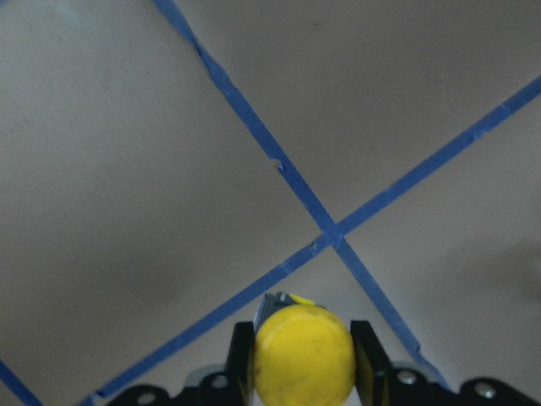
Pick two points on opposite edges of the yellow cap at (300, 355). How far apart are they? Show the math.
True size ≈ 3.6 cm
Opposite edges: (254, 355), (353, 355)
Size in the image = 353 − 254 = 99 px
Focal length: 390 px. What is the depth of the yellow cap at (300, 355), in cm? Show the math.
Depth = focal length × true size / size in the image = 390 × 3.6 / 99 = 14.2 cm
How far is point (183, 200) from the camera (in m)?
0.255
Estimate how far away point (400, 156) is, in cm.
25.6
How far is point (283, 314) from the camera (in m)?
0.148
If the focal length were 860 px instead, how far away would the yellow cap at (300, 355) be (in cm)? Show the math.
Depth = focal length × true size / size in the image = 860 × 3.6 / 99 = 31.3 cm
